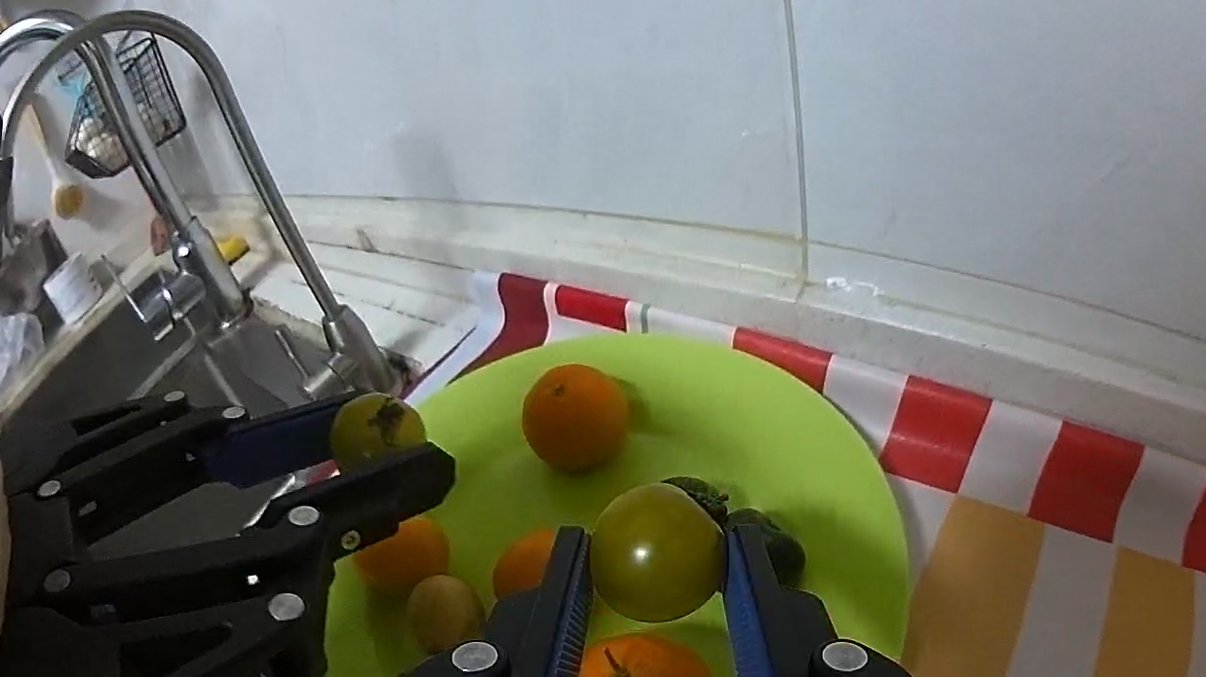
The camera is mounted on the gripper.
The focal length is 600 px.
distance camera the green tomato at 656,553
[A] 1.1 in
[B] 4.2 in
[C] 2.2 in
B
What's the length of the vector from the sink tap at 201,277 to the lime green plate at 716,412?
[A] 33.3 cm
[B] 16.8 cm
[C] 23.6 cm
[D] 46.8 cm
D
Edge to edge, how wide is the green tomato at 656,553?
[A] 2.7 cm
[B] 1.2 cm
A
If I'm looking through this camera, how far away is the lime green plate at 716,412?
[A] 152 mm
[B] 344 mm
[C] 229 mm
C
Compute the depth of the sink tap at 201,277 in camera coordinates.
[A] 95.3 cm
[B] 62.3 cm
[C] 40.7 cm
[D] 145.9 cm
C
